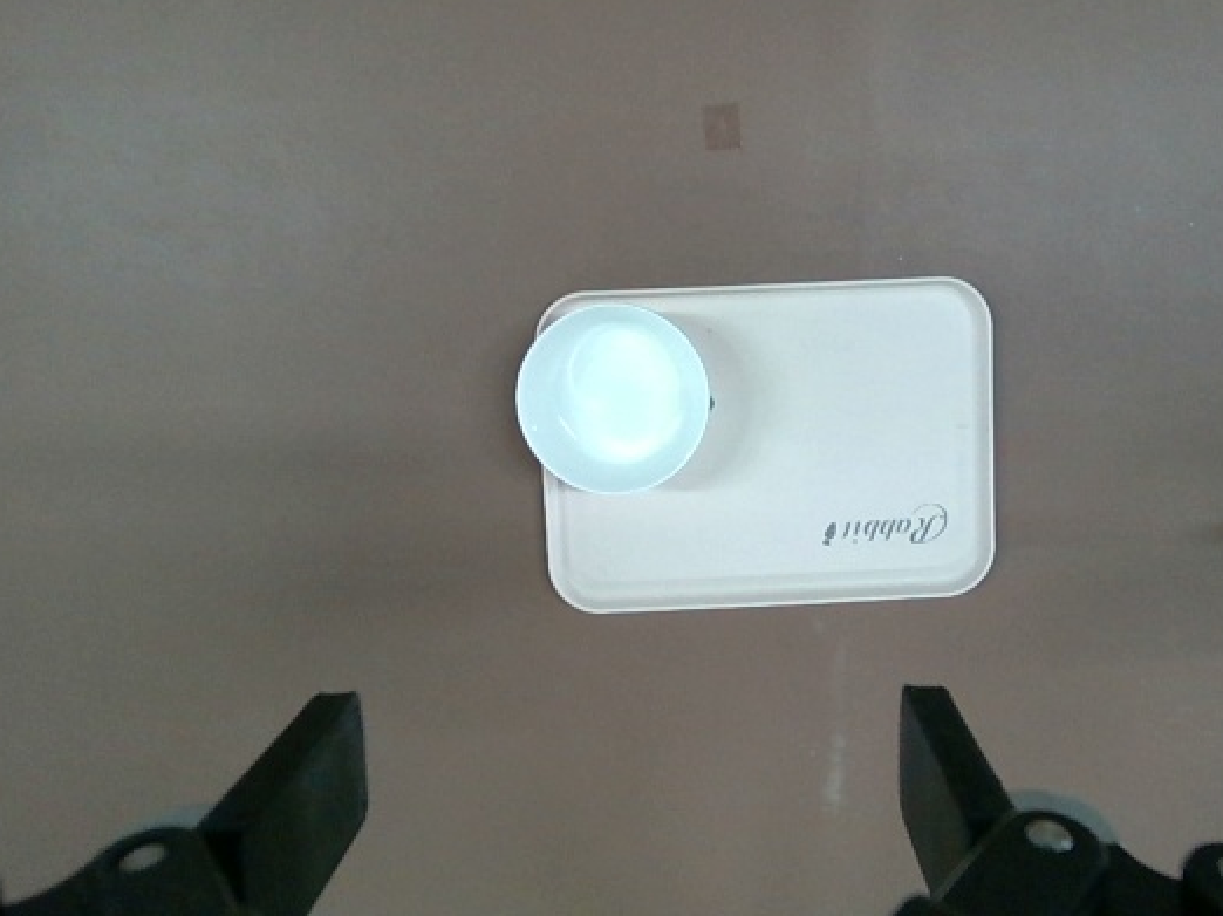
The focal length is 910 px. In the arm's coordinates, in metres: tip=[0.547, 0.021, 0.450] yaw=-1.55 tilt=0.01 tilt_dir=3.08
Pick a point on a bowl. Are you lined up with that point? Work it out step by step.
Bowl: at (610, 394)
Going straight down, the gripper lands at: (679, 393)
Offset right in the image ~ -0.045 m
Offset up in the image ~ 0.000 m
Image right, in the arm's axes = (cos(yaw), sin(yaw)) = (cos(-1.55), sin(-1.55)) = (0.021, -1.000)
Image up, in the arm's axes = (-sin(yaw), cos(yaw)) = (1.000, 0.021)
Move = offset right * image right + offset up * image up = -0.045 * (0.021, -1.000) + 0.000 * (1.000, 0.021) = (-0.001, 0.045) m
Goal = tip + move = (0.547, 0.021) + (-0.001, 0.045) = (0.546, 0.066) m
Distance to move = sqrt((-0.001)**2 + 0.045**2) = 0.045 m
Lined up (within 0.02 m)? 0.045 >= 0.02, so no
